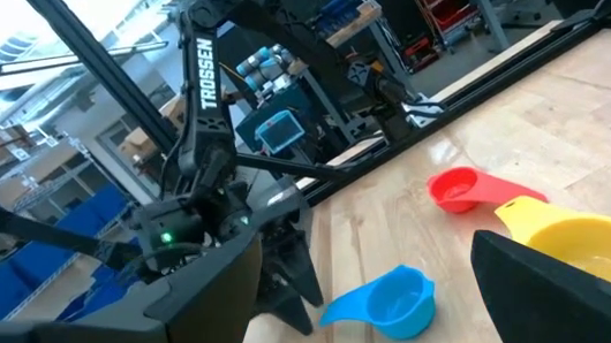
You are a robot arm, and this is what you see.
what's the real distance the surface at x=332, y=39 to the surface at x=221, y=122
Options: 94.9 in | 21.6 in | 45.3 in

94.9 in

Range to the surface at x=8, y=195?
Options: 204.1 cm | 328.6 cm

328.6 cm

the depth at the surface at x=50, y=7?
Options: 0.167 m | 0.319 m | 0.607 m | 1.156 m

0.607 m

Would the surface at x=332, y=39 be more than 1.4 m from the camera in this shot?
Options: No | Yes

Yes

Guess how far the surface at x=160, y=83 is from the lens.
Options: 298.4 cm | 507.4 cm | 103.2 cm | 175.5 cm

507.4 cm

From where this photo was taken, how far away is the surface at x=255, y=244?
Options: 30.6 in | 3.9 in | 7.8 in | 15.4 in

3.9 in

